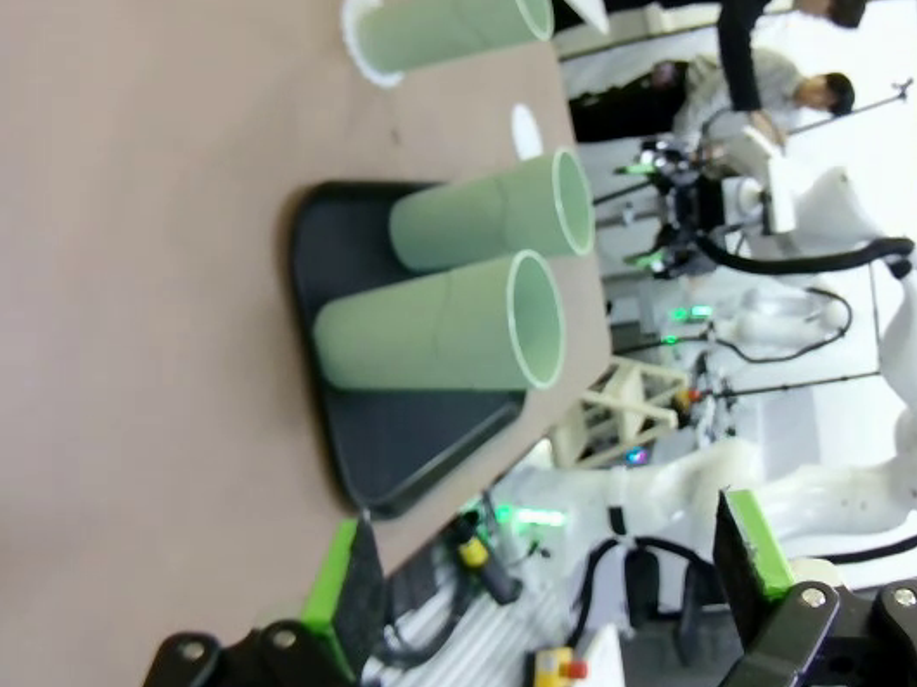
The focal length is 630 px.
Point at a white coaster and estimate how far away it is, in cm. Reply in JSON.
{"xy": [362, 0], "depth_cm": 54.1}
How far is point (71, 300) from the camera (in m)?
0.270
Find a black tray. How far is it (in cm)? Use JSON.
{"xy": [397, 442], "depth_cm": 50.5}
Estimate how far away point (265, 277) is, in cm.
40.2
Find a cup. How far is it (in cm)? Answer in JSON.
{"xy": [473, 327], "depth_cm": 36.6}
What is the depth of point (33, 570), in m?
0.220
